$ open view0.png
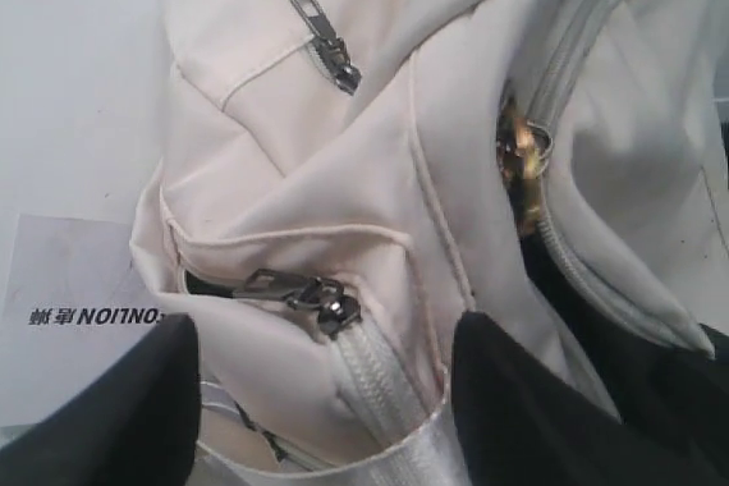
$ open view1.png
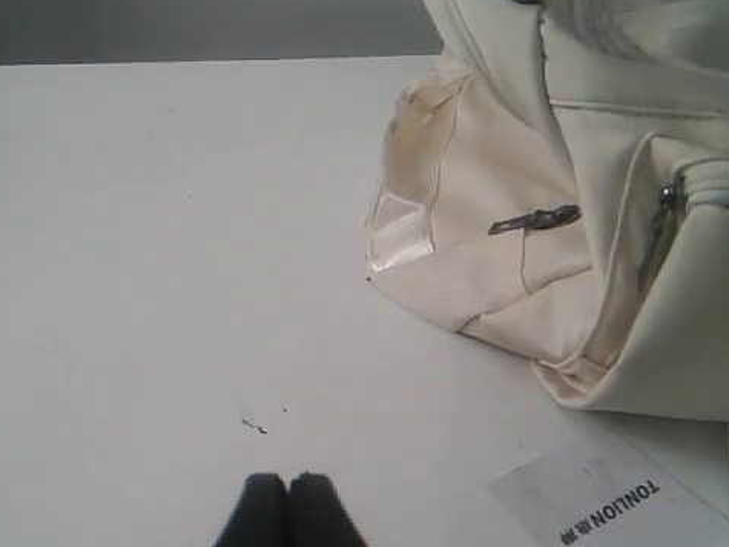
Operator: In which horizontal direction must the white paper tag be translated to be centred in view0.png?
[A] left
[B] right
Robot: B
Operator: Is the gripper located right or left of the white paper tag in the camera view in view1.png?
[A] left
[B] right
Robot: A
